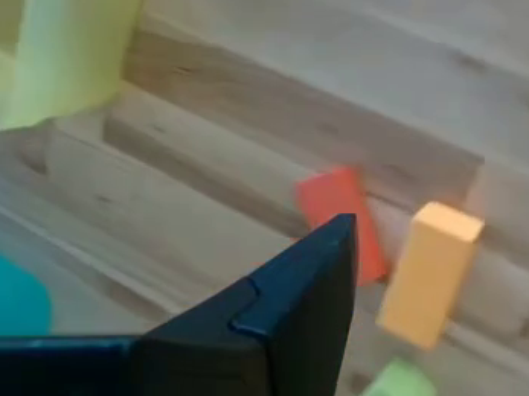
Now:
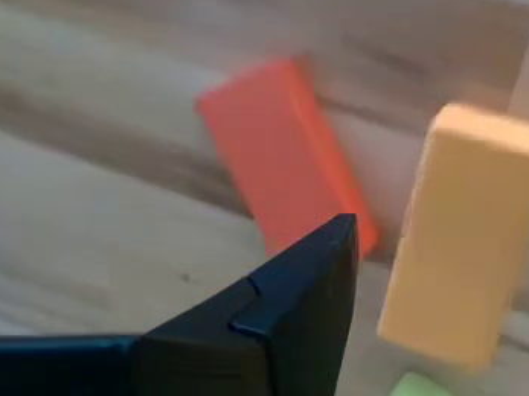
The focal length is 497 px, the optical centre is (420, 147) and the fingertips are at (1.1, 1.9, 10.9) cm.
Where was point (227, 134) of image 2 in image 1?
[310, 203]
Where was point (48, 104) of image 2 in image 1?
[216, 174]
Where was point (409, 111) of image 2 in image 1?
[410, 202]
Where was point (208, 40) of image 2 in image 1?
[307, 151]
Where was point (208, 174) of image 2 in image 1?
[296, 224]
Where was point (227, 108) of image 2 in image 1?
[312, 189]
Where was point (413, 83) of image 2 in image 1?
[414, 187]
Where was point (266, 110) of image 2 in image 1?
[334, 194]
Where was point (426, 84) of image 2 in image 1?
[420, 189]
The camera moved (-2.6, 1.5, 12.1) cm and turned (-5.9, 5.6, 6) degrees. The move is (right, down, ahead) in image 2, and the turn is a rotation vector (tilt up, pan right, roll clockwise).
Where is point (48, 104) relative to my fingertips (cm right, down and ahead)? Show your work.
In image 1: (216, 174)
Lens distortion: small
With the camera's turn undone = (216, 174) rotated by (5.9, -5.6, -6) degrees = (159, 148)
Parallax in x = 159 - 48 = 111 px
Pixels from centre = 159 - 420 = -261 px
Depth = (focal length * move right - pixels from centre * move ahead) / parallax = (497 * (-2.6) - (-261) * 12.1) / 111 = (-1292.2 - (-3158.1)) / 111 = 1865.9 / 111 = 16.8 cm
Right of the camera ≈ -12.8 cm
Down from the camera ≈ -1.5 cm
From the fingertips = (right, down, depth) - fingertips = (-12.8, -1.5, 16.8) - (1.1, 1.9, 10.9) = (-13.9, -3.4, 5.9) cm
Between the fingers? no
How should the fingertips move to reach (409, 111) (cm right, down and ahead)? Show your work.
In image 1: (410, 202)
Lens distortion: small
With the camera's turn undone = (410, 202) rotated by (5.9, -5.6, -6) degrees = (365, 154)
Parallax in x = 365 - 409 = -44 px
Pixels from centre = 365 - 420 = -55 px
Depth = (focal length * move right - pixels from centre * move ahead) / parallax = (497 * (-2.6) - (-55) * 12.1) / (-44) = (-1292.2 - (-665.5)) / (-44) = -626.7 / (-44) = 14.2 cm
Right of the camera = (x - centre x) * depth / focal length = (409 - 420) * 14.2 / 497 = -0.3 cm
Down from the camera = (y - centre y) * depth / focal length = (111 - 147) * 14.2 / 497 = -1.0 cm
From the fingertips = (right, down, depth) - fingertips = (-0.3, -1.0, 14.2) - (1.1, 1.9, 10.9) = (-1.4, -2.9, 3.3) cm
Between the fingers? no
